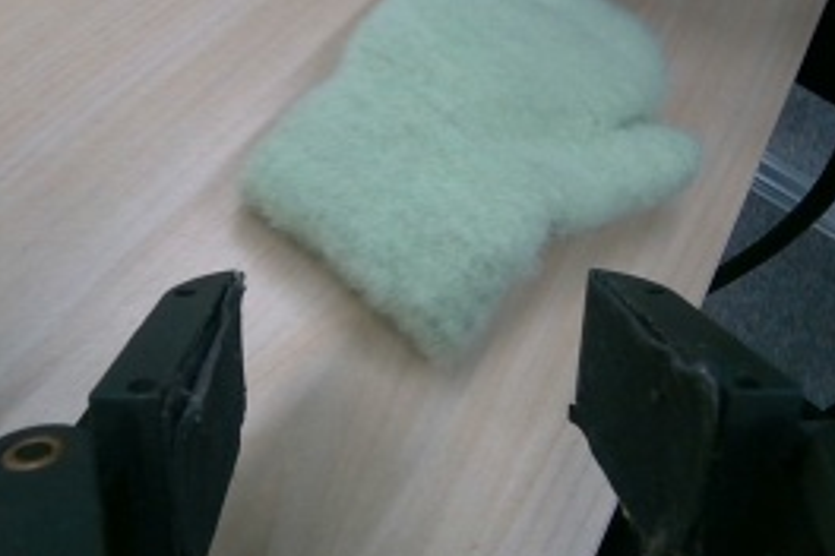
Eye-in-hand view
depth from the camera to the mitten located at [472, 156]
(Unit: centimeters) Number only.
14.5
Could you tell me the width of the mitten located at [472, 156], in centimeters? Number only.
6.5
